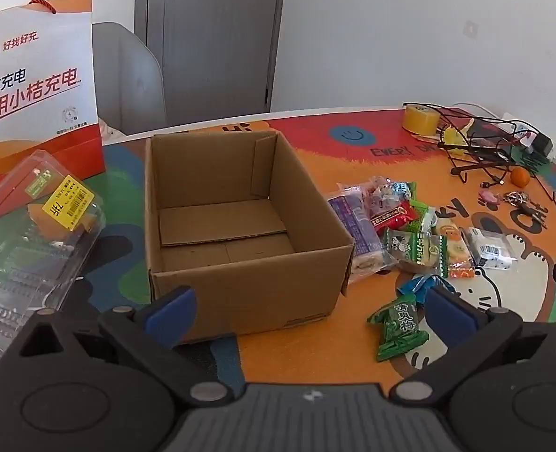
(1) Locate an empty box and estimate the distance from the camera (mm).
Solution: <226, 220>, 408 millimetres
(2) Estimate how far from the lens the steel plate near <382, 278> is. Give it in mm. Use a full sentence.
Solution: I can't spot any steel plate.
